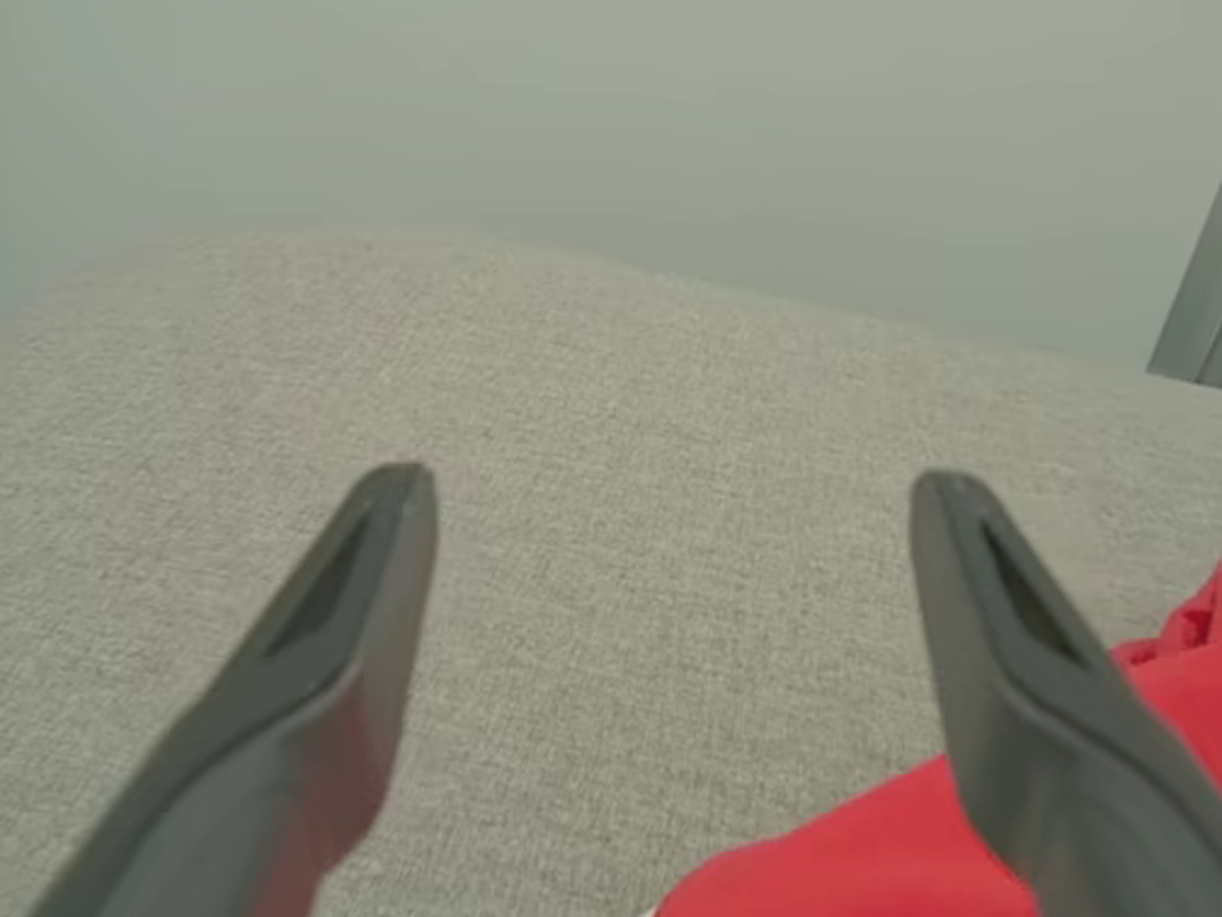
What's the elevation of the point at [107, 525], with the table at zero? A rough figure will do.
0 centimetres
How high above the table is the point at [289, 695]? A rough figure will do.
14 centimetres
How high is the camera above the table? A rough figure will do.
20 centimetres
